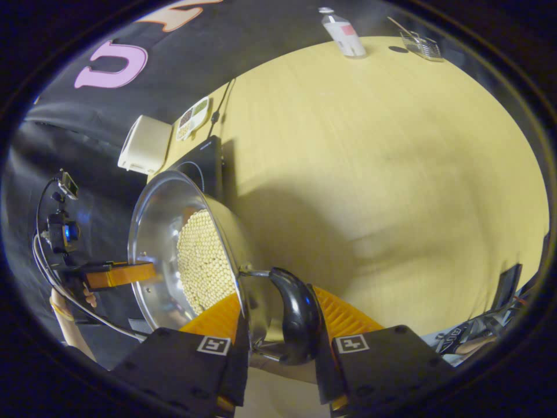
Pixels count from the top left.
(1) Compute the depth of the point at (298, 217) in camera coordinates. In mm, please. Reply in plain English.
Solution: The point at (298, 217) appears at a camera distance of 195 mm.
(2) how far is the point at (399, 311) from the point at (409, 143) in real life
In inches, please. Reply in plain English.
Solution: From the point at (409, 143) to the point at (399, 311) it is 7.3 in.
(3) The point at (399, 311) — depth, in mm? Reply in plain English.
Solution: The camera is separated from the point at (399, 311) by 121 mm.
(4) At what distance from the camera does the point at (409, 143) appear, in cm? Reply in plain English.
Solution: The camera is separated from the point at (409, 143) by 14.3 cm.
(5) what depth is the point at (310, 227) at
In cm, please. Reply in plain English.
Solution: From where the picture was taken, the point at (310, 227) is about 18.7 cm away.
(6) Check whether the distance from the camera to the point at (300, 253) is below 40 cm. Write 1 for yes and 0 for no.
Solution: 1
